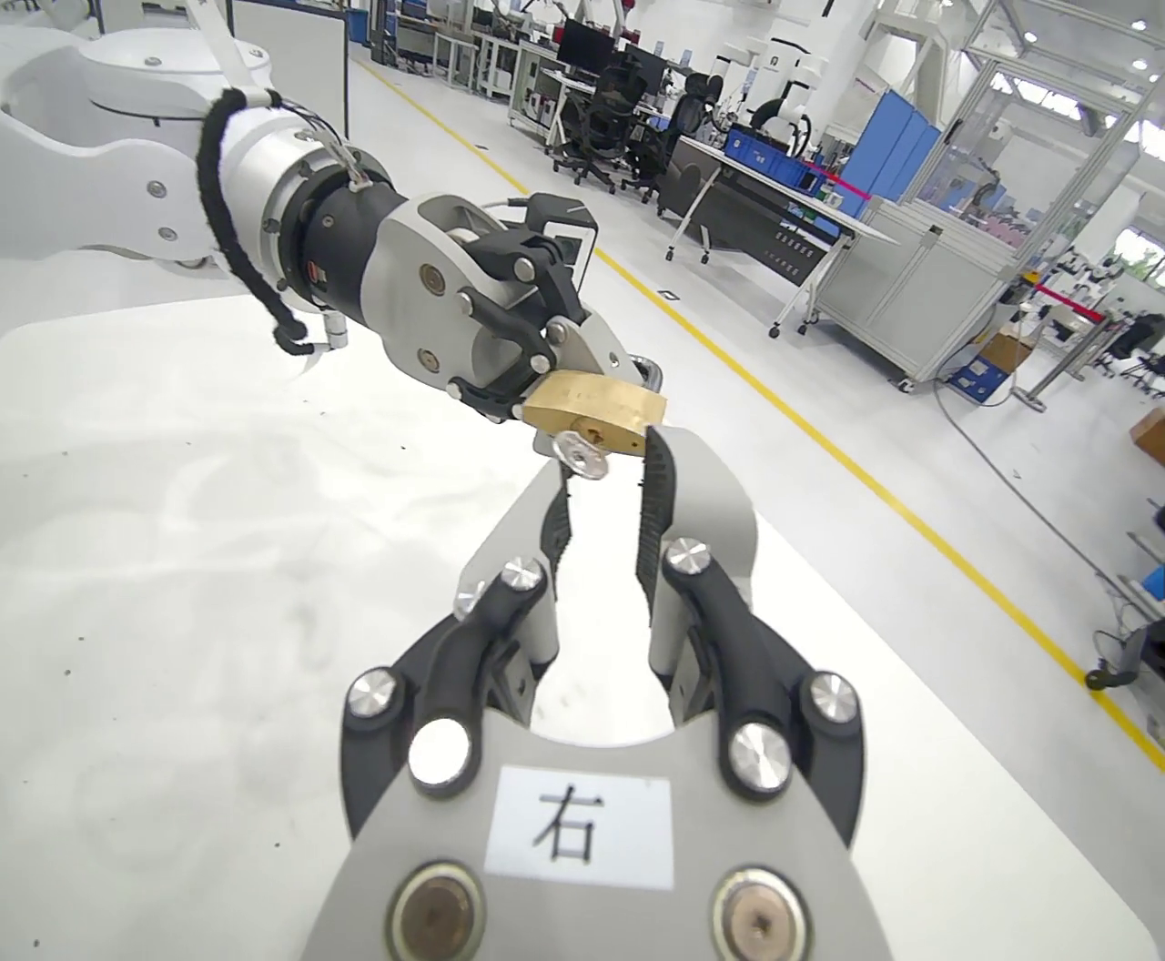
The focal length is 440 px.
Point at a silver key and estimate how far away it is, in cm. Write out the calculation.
Position in the image: (584, 453)
Opposite edges: (553, 437), (606, 474)
Size in the image = sqrt((606 - 553)^2 + (474 - 437)^2) = 65 px
Actual size ≈ 2.3 cm
Distance = focal length * actual size / size in the image = 440 * 2.3 / 65 = 15.6 cm
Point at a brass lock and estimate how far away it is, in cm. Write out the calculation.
Position in the image: (594, 410)
Opposite edges: (582, 437), (601, 375)
Size in the image = sqrt((601 - 582)^2 + (437 - 375)^2) = 65 px
Actual size ≈ 2.3 cm
Distance = focal length * actual size / size in the image = 440 * 2.3 / 65 = 15.6 cm
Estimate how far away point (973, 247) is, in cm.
218.5
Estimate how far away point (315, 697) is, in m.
0.249
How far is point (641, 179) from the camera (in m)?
4.121
